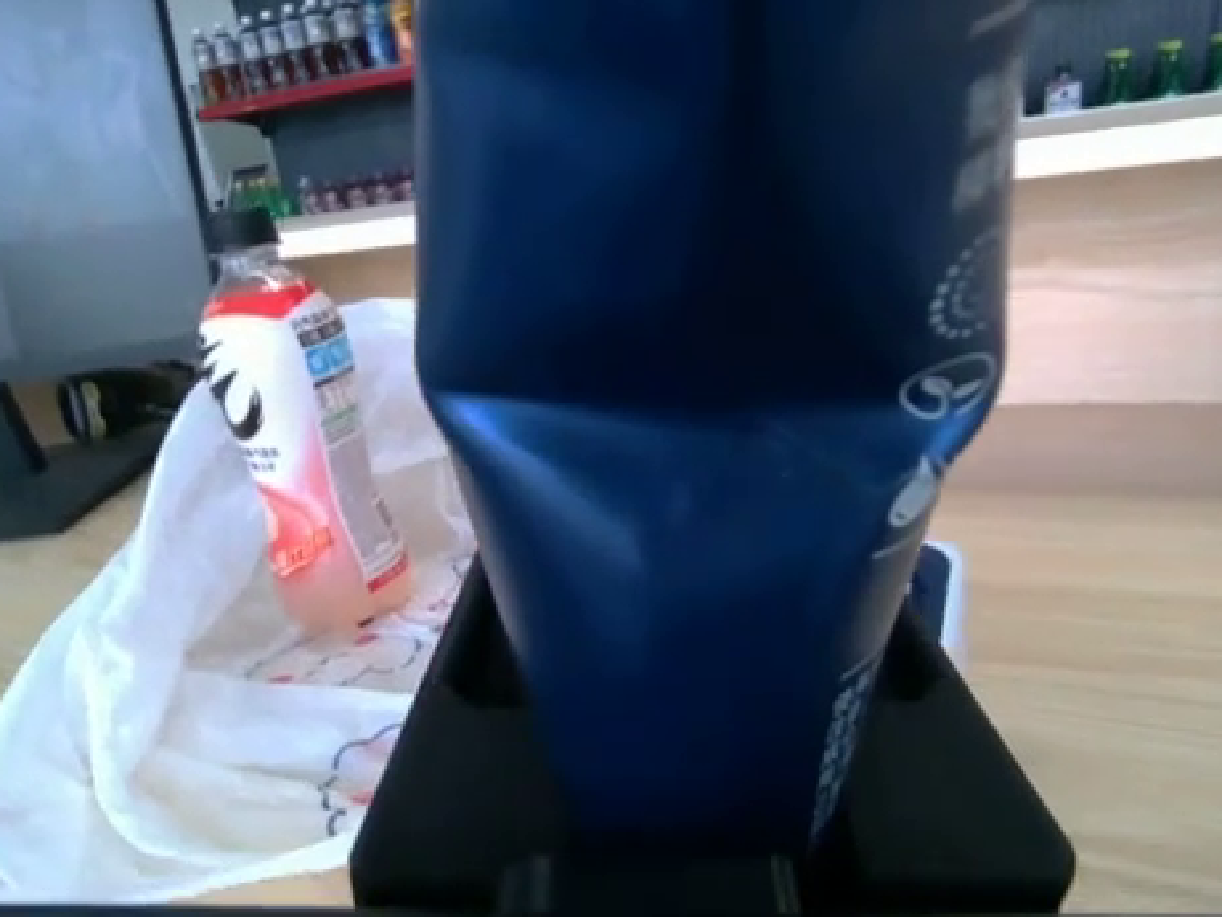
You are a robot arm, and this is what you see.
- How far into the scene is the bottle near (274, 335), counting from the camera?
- 39.9 centimetres
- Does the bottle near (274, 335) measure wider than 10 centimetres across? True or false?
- false
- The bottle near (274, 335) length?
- 20.9 centimetres
